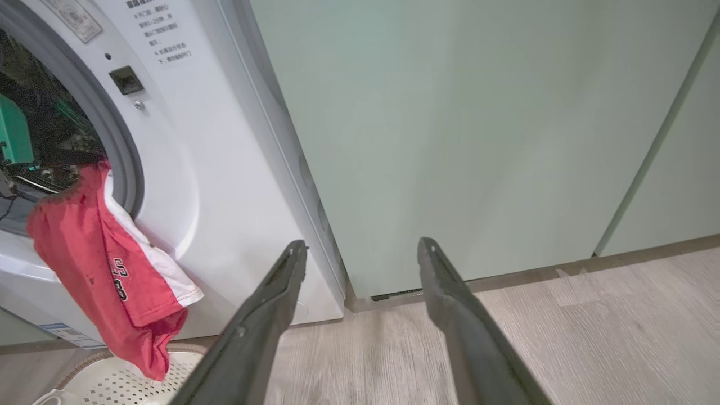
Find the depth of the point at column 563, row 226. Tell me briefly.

Its depth is about 0.40 m.

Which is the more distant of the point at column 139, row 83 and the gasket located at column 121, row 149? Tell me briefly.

The gasket located at column 121, row 149, I'd say.

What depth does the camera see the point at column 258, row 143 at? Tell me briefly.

About 0.27 m from the camera.

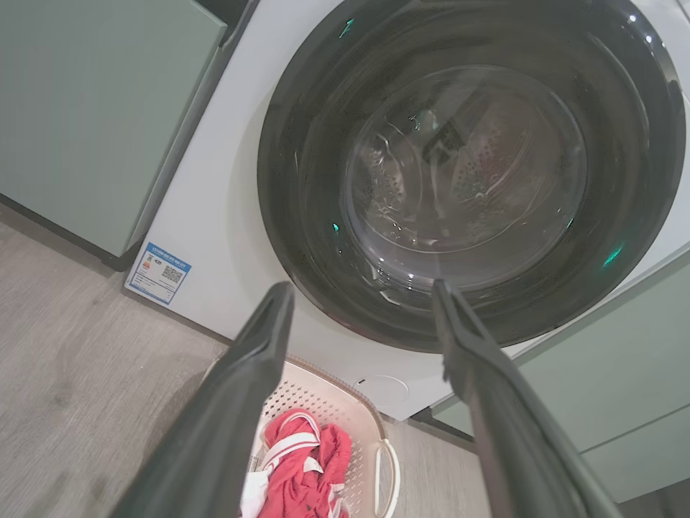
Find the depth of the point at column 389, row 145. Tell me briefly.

Its depth is about 0.44 m.

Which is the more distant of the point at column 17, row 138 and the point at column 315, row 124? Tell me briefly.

The point at column 17, row 138, I'd say.

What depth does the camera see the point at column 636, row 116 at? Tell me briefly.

About 0.33 m from the camera.

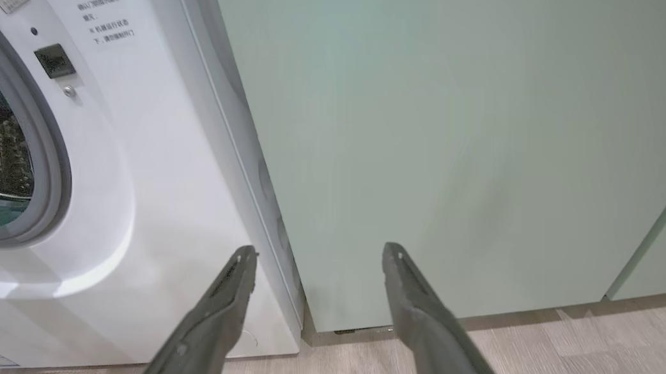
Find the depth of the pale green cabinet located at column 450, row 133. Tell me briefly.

Its depth is about 0.27 m.

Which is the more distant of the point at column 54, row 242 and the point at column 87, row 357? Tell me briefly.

The point at column 87, row 357, I'd say.

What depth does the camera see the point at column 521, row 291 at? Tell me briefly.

About 0.42 m from the camera.

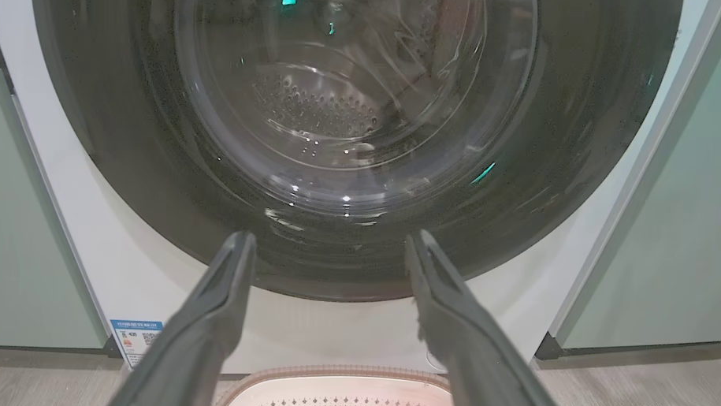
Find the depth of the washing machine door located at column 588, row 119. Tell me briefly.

Its depth is about 0.34 m.

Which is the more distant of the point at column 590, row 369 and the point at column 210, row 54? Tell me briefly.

The point at column 590, row 369, I'd say.

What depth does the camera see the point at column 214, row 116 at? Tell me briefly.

About 0.37 m from the camera.

